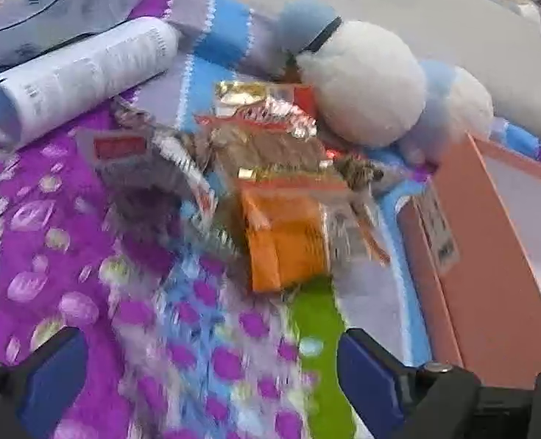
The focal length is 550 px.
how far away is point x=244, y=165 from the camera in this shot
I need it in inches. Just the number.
17.6
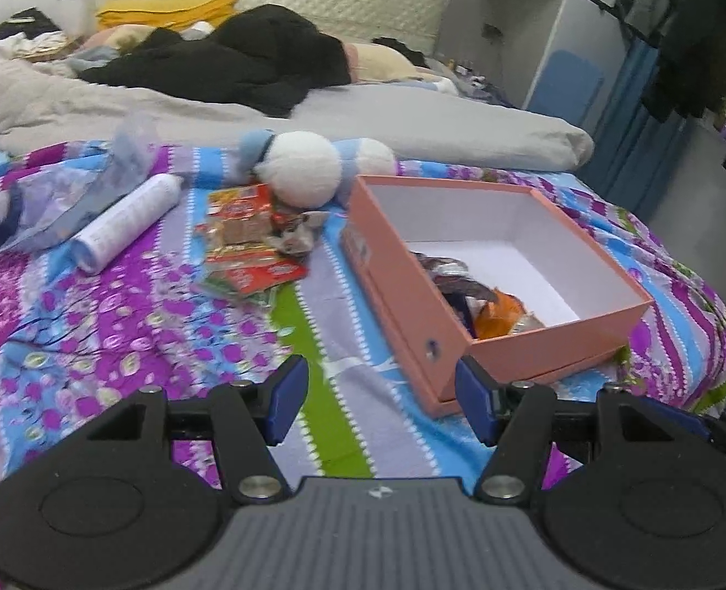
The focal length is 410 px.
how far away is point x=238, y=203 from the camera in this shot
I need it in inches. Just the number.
23.0
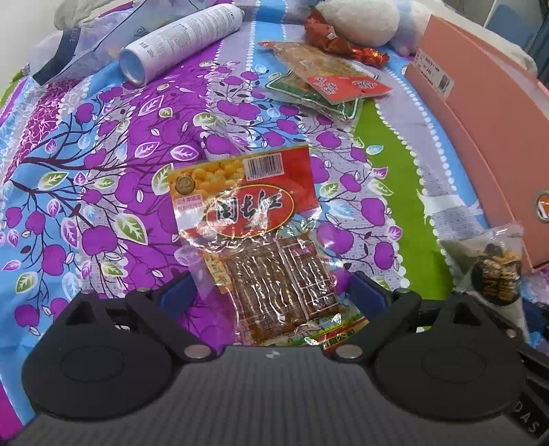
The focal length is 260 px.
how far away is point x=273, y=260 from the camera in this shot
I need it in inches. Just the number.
5.8
